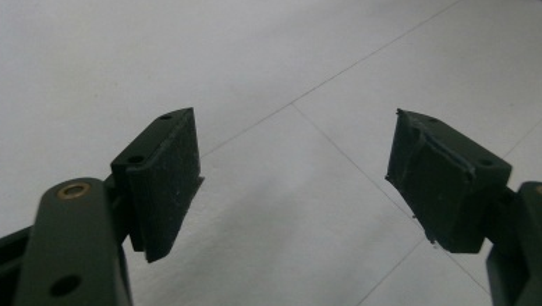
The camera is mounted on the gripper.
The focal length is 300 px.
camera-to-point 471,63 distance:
18.6 cm
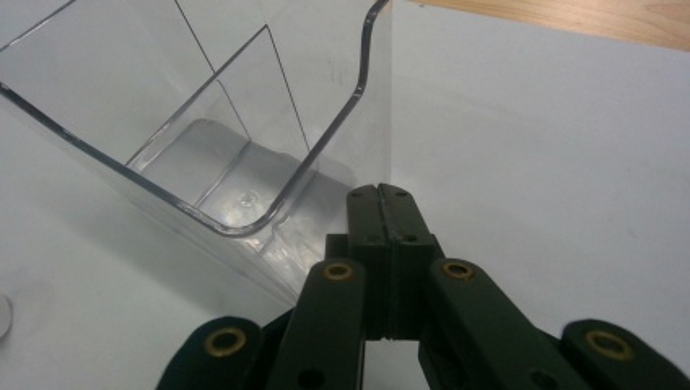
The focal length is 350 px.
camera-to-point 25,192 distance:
19.0 cm
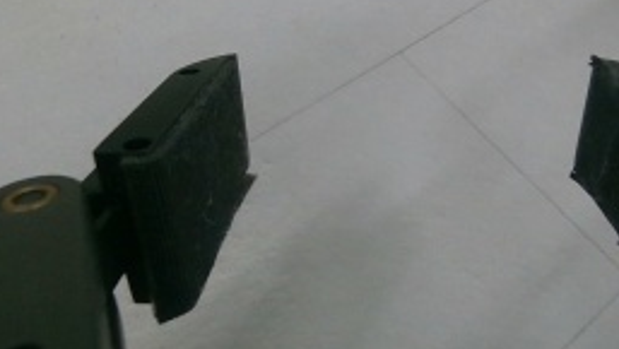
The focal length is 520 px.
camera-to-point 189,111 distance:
8.5 cm
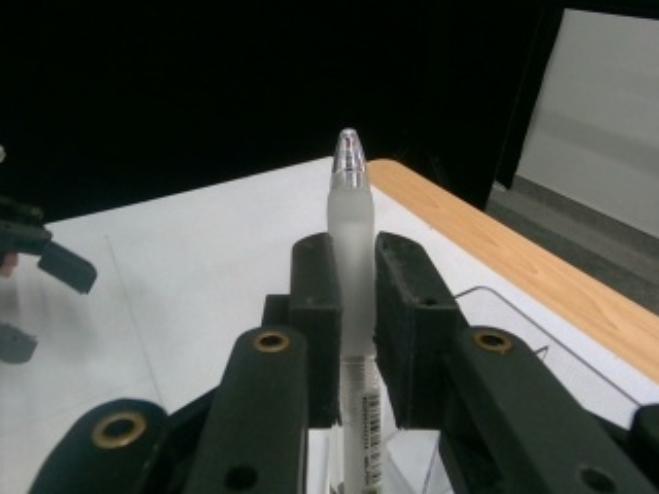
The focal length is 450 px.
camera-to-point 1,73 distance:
66.3 cm
